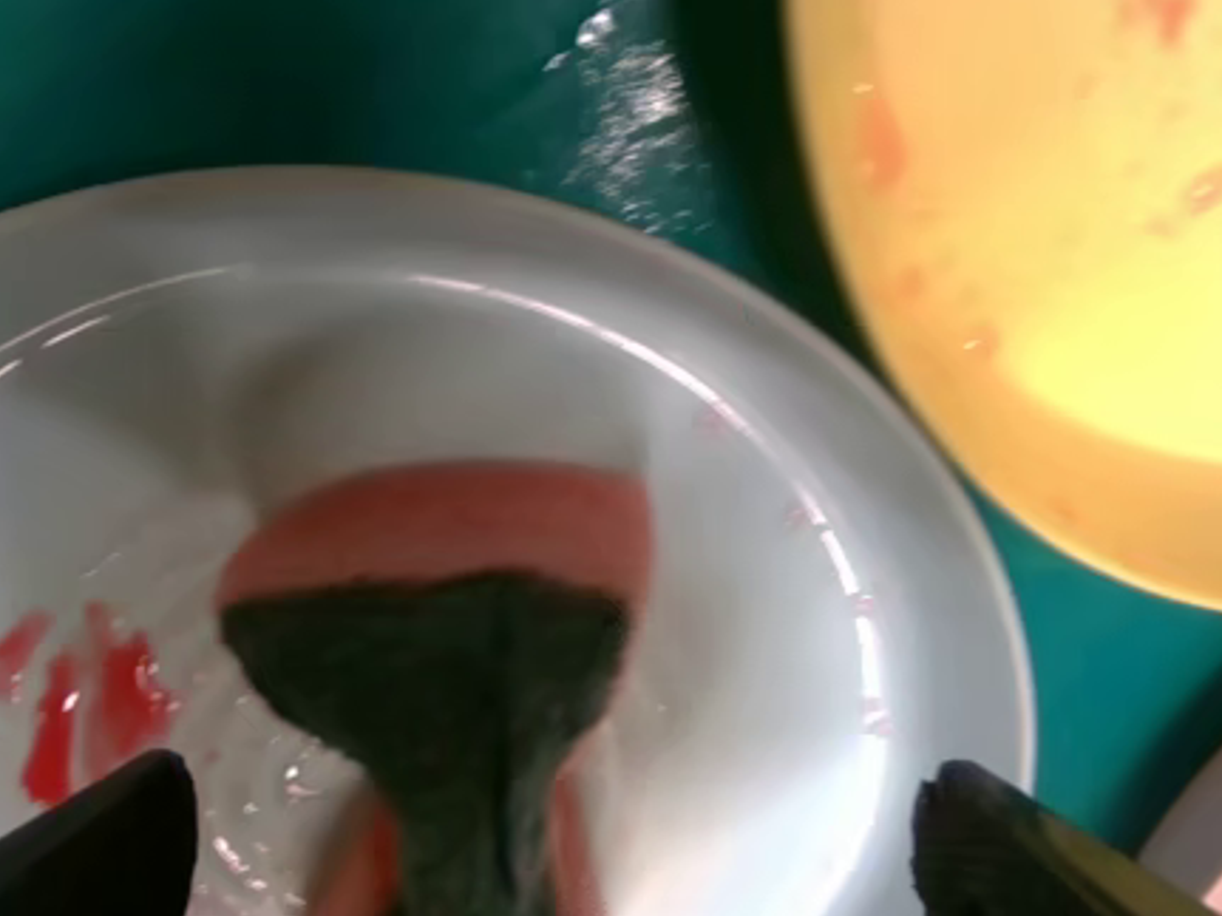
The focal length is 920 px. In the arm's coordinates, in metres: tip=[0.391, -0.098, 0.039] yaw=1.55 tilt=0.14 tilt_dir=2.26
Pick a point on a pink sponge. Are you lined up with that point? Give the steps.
Pink sponge: at (457, 670)
Spot straight below the gripper: (540, 740)
Error right in the picture ≈ -0.009 m
Error up in the picture ≈ 0.010 m
Picture right, in the arm's axes = (cos(yaw), sin(yaw)) = (cos(1.55), sin(1.55)) = (0.021, 1.000)
Picture up, in the arm's axes = (-sin(yaw), cos(yaw)) = (-1.000, 0.021)
Move = error right · picture right + error up · picture up = -0.009 · (0.021, 1.000) + 0.010 · (-1.000, 0.021) = (-0.010, -0.009) m
Goal = tip + move = (0.391, -0.098) + (-0.010, -0.009) = (0.381, -0.107) m
Distance to move = √((-0.010)² + (-0.009)²) = 0.013 m
Lined up (within 0.02 m)? 0.013 < 0.02, so yes
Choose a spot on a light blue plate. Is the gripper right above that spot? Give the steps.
Light blue plate: at (840, 670)
Spot straight below the gripper: (540, 740)
Error right in the picture ≈ 0.049 m
Error up in the picture ≈ -0.013 m (as if seen from straight overhead; perspective puts the point's pixel above the landing spot)
Picture right, in the arm's axes = (cos(yaw), sin(yaw)) = (cos(1.55), sin(1.55)) = (0.021, 1.000)
Picture up, in the arm's axes = (-sin(yaw), cos(yaw)) = (-1.000, 0.021)
Move = error right · picture right + error up · picture up = 0.049 · (0.021, 1.000) + (-0.013) · (-1.000, 0.021) = (0.014, 0.049) m
Goal = tip + move = (0.391, -0.098) + (0.014, 0.049) = (0.405, -0.049) m
Distance to move = √(0.014² + 0.049²) = 0.051 m
Lined up (within 0.02 m)? 0.051 ≥ 0.02, so no
